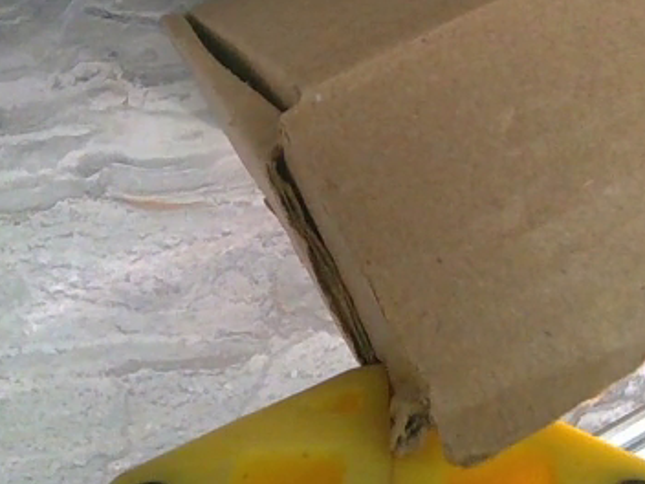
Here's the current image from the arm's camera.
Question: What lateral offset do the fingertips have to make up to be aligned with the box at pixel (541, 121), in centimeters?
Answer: Right: 2 cm.

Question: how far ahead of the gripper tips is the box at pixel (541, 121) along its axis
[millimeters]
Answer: 13 mm.

